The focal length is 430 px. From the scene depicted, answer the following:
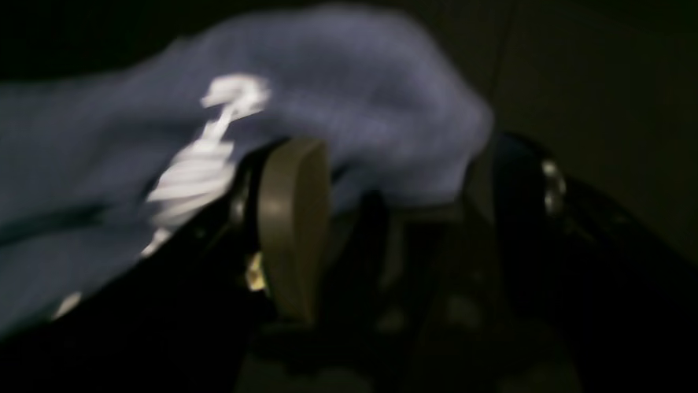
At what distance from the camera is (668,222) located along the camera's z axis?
26.3cm

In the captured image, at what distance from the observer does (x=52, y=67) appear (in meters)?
0.322

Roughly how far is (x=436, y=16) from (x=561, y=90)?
0.371 feet

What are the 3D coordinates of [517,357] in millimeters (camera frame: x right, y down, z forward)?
(97, 93, 242)

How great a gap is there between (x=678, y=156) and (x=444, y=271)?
0.191 metres

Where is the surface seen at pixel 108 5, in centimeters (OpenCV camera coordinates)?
(-17.9, -14.4, 34.3)

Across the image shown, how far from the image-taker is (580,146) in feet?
0.931

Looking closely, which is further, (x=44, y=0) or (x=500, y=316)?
(x=44, y=0)

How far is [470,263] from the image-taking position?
264 mm

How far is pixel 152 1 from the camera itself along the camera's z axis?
0.344m

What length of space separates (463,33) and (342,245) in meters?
0.189

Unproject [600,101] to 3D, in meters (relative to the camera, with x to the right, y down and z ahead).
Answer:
(0.186, -0.070, 0.295)

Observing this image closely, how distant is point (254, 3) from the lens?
0.340m

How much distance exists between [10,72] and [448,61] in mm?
304

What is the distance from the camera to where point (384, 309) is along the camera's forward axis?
25.8cm

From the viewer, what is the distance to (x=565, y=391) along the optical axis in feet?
0.766

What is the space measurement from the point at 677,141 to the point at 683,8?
0.138 meters

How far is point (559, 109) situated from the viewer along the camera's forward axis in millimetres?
295
